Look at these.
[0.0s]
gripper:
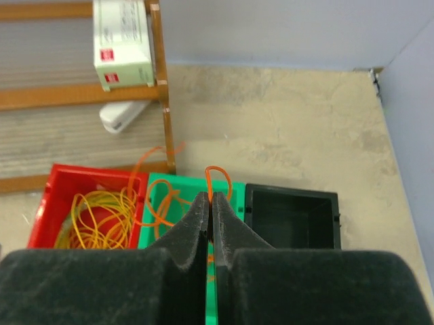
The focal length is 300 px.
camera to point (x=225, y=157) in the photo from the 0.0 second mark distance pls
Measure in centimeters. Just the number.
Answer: 47.1
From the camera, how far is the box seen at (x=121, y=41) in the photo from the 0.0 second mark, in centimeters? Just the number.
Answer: 29.8
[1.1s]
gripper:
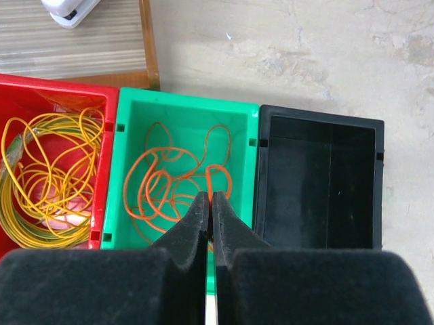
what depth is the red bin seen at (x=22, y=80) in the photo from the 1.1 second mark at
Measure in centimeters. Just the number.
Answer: 23.6
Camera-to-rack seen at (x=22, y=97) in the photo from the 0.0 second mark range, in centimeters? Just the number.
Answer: 30.4
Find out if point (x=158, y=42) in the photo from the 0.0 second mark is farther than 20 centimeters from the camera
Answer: Yes.
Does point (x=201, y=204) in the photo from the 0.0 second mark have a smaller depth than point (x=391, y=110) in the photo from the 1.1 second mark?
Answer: Yes.
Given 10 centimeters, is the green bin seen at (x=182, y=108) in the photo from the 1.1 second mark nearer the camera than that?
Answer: No.
